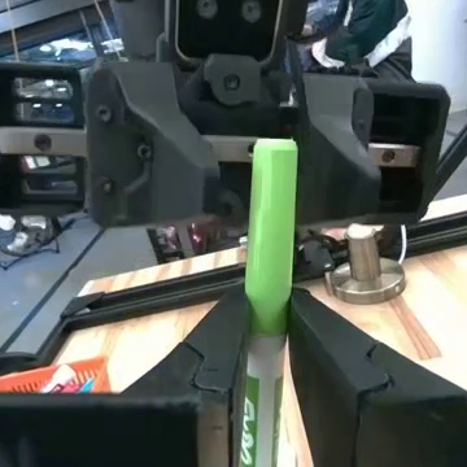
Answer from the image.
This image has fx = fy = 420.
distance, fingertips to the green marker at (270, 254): 0.8 inches.
